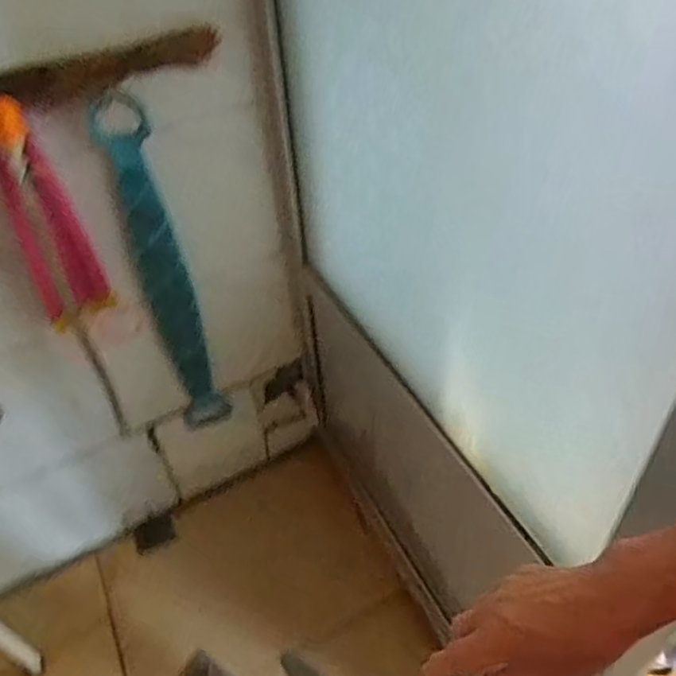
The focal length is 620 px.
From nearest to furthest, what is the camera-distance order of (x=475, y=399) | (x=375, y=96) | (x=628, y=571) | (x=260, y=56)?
1. (x=628, y=571)
2. (x=375, y=96)
3. (x=475, y=399)
4. (x=260, y=56)

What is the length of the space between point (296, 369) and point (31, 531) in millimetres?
664

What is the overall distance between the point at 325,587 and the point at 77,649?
0.538 metres

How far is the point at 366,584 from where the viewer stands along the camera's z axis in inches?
51.37

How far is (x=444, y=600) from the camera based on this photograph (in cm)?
110.8

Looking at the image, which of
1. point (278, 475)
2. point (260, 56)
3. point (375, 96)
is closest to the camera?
point (375, 96)

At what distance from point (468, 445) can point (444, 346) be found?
0.137 meters

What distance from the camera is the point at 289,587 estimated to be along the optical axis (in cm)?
139.7

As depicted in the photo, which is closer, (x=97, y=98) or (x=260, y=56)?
(x=97, y=98)

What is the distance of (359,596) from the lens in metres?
1.306

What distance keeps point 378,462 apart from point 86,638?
2.403 feet

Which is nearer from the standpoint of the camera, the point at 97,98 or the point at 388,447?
the point at 97,98

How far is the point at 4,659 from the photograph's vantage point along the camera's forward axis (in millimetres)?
1252

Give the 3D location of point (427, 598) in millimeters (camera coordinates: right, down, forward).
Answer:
(171, 497, 1177)

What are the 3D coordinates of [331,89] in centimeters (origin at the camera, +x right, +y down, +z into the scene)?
(-0.9, -31.5, 78.1)

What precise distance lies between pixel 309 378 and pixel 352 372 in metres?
0.211

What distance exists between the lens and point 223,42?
0.894 metres

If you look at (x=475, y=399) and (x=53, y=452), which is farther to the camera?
(x=53, y=452)

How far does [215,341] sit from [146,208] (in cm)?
40.2

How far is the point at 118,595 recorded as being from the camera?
138.3 centimetres

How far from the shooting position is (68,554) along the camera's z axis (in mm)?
1389

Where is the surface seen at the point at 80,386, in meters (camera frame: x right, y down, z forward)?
(-0.478, 0.091, 1.147)

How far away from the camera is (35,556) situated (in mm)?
1346
